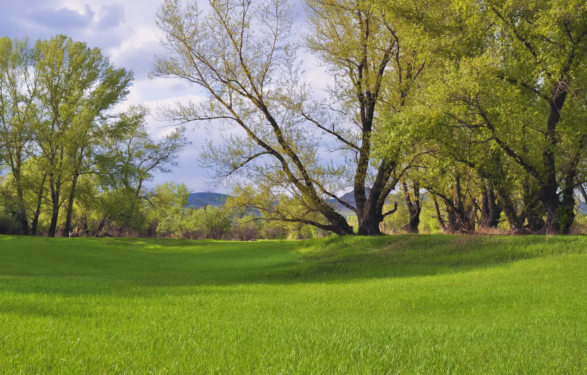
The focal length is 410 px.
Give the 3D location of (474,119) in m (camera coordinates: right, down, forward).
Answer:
(9.32, -3.49, 21.12)

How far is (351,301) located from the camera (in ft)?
36.4

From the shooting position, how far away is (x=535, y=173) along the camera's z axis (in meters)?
20.3

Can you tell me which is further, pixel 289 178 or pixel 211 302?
pixel 289 178

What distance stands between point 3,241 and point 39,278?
12945 millimetres

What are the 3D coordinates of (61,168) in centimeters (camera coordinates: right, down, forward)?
(-1940, -160, 3428)

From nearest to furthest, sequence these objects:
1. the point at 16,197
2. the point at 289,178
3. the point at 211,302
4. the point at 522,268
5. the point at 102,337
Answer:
the point at 102,337 < the point at 211,302 < the point at 522,268 < the point at 289,178 < the point at 16,197

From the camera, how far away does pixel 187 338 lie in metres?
5.76

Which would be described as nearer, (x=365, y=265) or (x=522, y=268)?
(x=522, y=268)

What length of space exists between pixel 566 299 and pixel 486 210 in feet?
63.0

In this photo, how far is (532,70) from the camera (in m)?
21.2

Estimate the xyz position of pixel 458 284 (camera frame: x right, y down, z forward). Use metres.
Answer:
(5.35, 3.13, 13.27)

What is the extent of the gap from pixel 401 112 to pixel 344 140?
5485mm

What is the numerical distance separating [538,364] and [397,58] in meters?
20.9

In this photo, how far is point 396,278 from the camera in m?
15.9

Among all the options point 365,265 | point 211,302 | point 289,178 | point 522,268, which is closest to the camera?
point 211,302

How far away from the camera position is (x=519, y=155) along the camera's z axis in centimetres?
2069

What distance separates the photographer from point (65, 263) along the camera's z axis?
2188 centimetres

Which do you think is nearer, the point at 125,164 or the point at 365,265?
the point at 365,265

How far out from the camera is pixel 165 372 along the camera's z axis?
4234mm

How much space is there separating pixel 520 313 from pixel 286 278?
33.9ft

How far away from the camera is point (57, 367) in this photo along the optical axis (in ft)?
14.8

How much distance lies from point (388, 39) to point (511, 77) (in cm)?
725
